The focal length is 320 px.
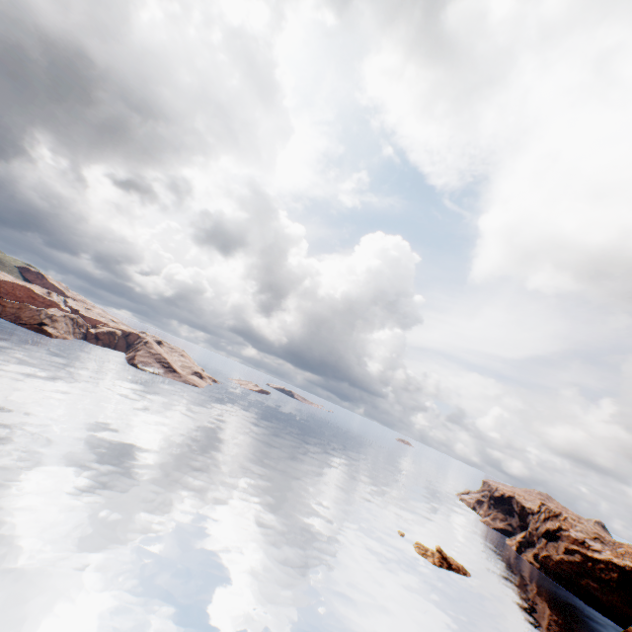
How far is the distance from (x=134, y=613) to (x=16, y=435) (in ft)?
102

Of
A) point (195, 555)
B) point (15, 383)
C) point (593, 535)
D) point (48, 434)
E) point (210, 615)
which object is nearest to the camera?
point (210, 615)

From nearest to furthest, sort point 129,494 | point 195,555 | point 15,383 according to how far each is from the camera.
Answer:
point 195,555, point 129,494, point 15,383

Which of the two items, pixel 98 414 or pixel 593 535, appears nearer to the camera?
pixel 98 414

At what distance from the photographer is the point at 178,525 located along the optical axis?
1459 inches

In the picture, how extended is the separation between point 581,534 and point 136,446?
99.2 meters

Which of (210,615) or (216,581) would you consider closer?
(210,615)

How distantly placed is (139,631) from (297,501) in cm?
3861

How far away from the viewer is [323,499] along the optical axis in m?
65.2

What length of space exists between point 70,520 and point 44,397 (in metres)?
36.6

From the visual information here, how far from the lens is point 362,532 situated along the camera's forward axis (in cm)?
5703

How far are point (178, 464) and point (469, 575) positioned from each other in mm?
56334

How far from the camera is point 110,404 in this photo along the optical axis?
67.8m

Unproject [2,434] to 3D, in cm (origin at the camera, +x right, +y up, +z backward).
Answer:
(-4006, -1508, -4038)

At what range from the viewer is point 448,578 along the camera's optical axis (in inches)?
2105

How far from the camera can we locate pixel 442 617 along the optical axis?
41188 mm

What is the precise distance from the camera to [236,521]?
141 feet

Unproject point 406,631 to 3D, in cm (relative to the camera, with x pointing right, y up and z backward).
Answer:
(1016, -3548, -3553)

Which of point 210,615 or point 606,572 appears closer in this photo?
point 210,615

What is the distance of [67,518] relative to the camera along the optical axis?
3095cm

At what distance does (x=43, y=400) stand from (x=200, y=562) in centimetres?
4398

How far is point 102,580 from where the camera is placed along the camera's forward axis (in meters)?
26.0

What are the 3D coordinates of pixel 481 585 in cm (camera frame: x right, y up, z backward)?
(2939, -4782, -5616)
